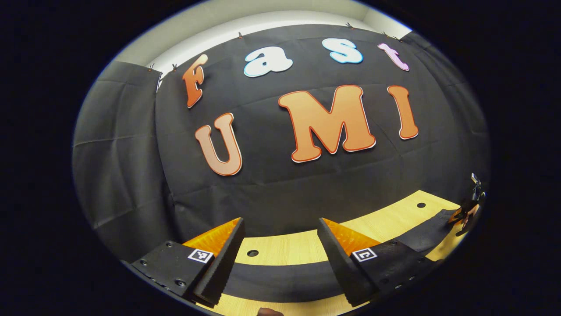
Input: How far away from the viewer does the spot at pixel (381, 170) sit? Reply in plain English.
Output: The camera is separated from the spot at pixel (381, 170) by 18.9in.
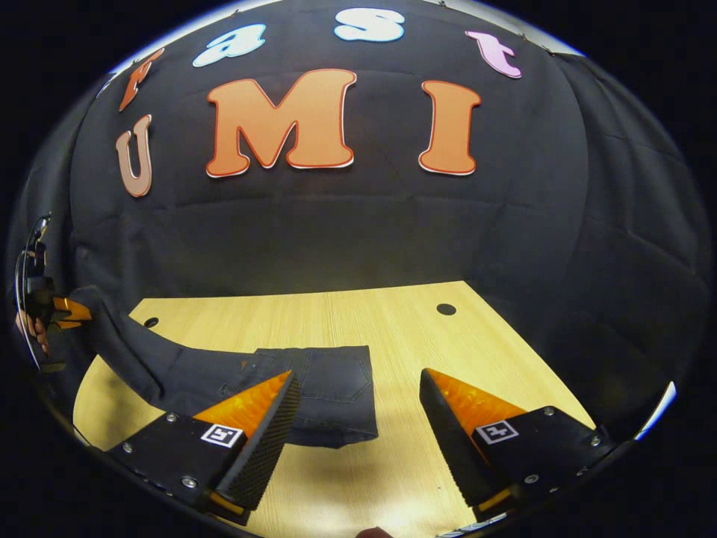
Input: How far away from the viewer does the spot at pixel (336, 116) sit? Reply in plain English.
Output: The camera is separated from the spot at pixel (336, 116) by 17.3in.
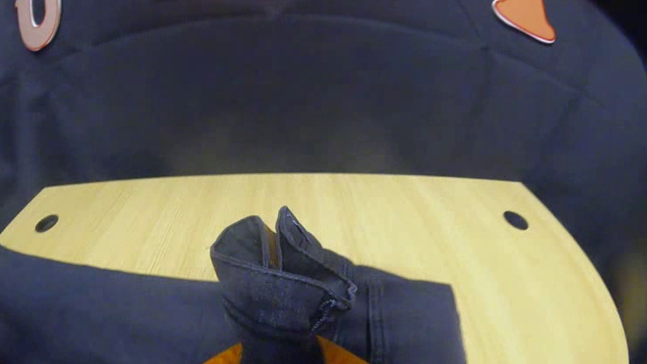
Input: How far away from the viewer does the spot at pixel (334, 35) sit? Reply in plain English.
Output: The camera is separated from the spot at pixel (334, 35) by 14.5in.
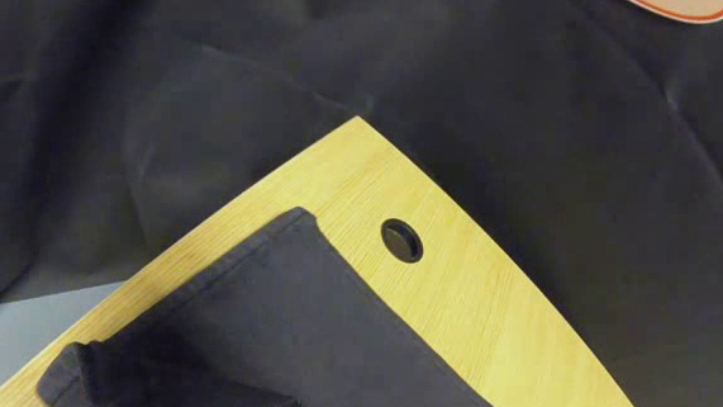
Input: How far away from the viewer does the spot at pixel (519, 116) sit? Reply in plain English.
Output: The camera is separated from the spot at pixel (519, 116) by 18.5in.
